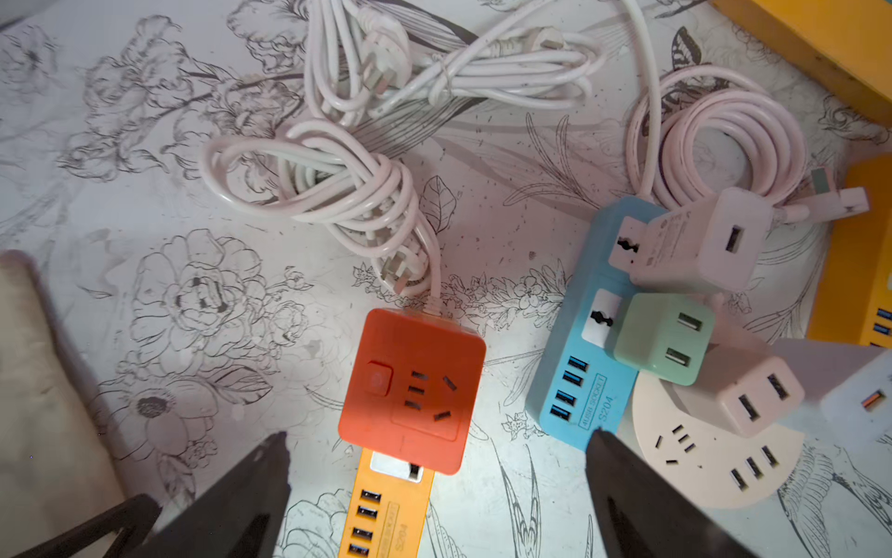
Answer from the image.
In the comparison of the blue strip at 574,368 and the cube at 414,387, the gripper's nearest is the cube.
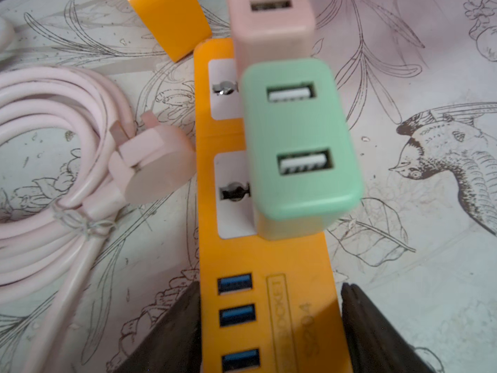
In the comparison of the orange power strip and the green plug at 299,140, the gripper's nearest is the orange power strip.
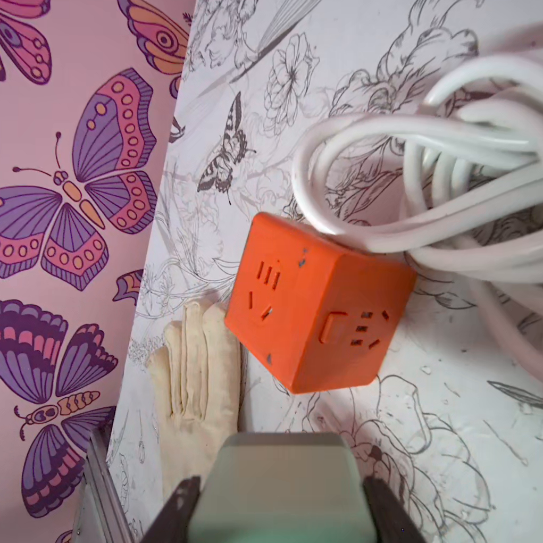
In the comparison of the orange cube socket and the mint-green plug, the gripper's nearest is the mint-green plug.
